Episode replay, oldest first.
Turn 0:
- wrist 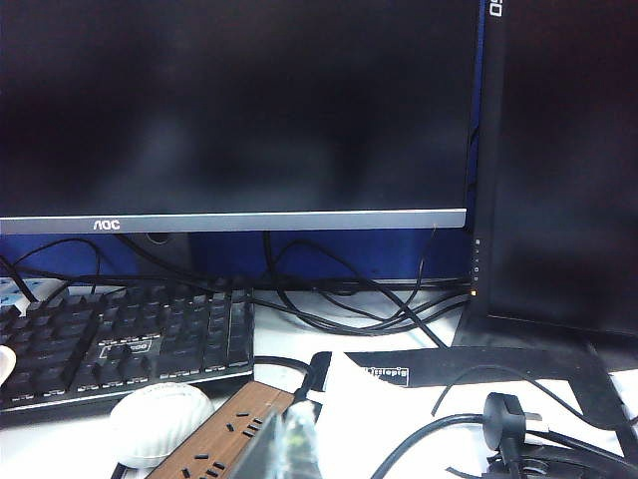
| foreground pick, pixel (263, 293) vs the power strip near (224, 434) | The power strip near (224, 434) |
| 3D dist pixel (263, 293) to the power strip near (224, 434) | 0.236 m |
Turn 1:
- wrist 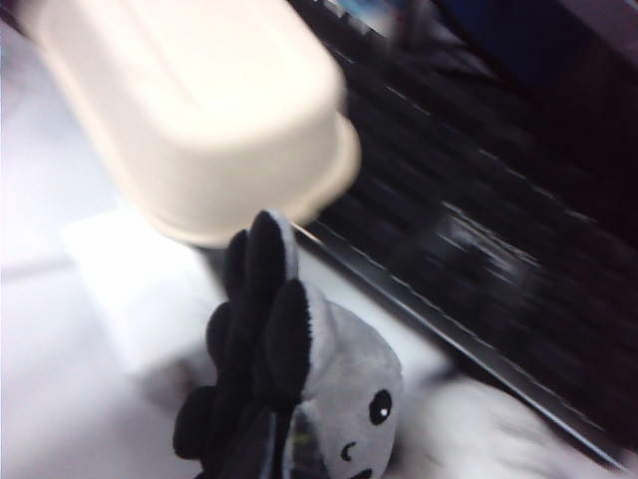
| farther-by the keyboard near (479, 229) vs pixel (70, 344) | 0.046 m |
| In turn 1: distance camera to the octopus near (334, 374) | 0.103 m |
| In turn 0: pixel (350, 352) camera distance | 0.433 m |
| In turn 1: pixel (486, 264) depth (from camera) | 0.229 m |
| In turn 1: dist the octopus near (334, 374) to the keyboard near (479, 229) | 0.160 m |
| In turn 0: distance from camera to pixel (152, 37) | 0.341 m |
